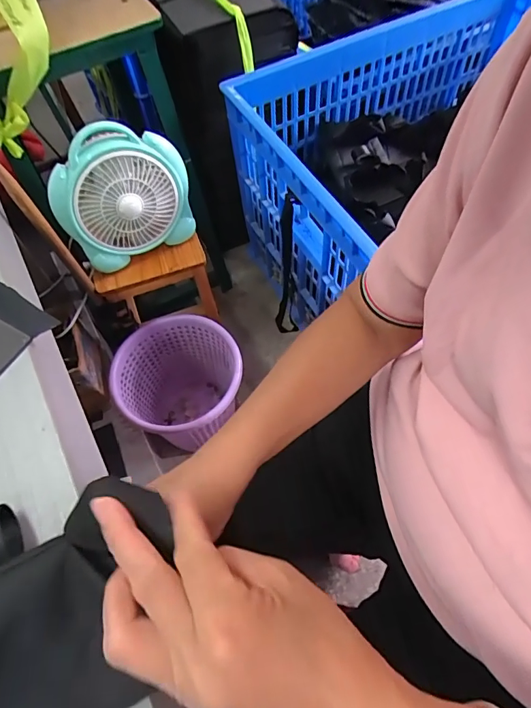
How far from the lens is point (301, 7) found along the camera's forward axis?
1403 mm

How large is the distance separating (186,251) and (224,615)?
788 mm

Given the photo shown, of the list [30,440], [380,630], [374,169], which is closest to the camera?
[30,440]

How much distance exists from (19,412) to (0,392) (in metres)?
0.029

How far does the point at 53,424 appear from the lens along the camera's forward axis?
396mm

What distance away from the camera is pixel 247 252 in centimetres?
143.9

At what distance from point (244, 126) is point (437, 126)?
0.552 metres

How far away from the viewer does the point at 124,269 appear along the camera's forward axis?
0.875 metres

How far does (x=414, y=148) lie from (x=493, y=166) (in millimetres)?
1012

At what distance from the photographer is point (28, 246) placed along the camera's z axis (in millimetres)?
892

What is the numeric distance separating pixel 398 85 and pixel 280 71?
35.1 centimetres

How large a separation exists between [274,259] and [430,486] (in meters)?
0.876

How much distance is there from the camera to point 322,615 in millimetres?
206

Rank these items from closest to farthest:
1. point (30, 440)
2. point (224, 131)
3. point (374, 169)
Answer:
point (30, 440) → point (374, 169) → point (224, 131)

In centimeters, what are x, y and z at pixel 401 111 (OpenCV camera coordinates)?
(35.0, -62.0, 113.3)

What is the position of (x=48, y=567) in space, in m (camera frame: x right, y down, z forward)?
(-0.121, 0.119, 0.246)

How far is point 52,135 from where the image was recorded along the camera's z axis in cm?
111.5

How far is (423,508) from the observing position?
346 mm

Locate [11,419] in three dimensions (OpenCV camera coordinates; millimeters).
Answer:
(-230, 59, 401)

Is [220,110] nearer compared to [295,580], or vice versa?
[295,580]

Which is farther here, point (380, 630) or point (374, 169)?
point (374, 169)

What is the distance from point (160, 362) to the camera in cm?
108.1

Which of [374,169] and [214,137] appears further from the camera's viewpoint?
[214,137]
